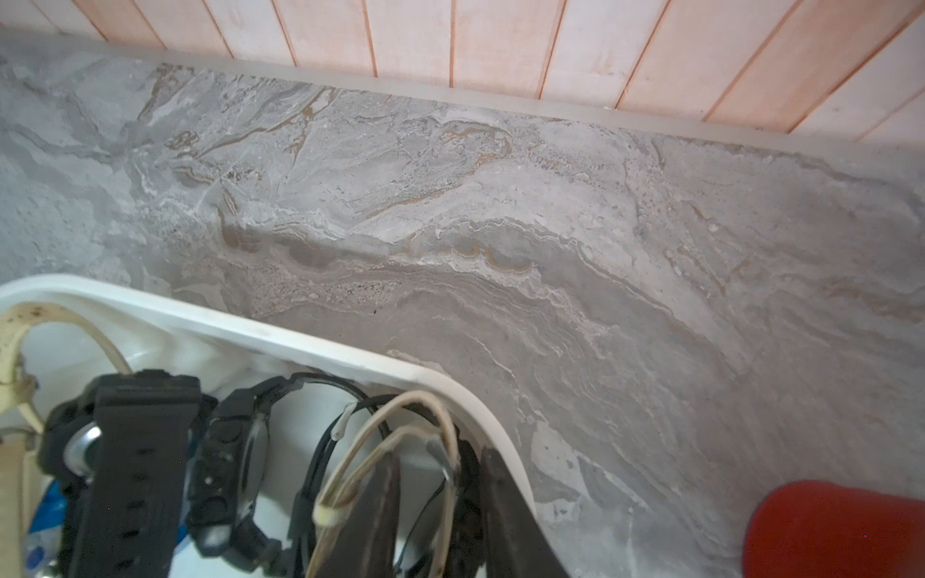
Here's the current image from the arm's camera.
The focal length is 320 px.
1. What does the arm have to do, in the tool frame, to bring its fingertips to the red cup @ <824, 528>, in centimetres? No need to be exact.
right by 16 centimetres; down by 6 centimetres; forward by 2 centimetres
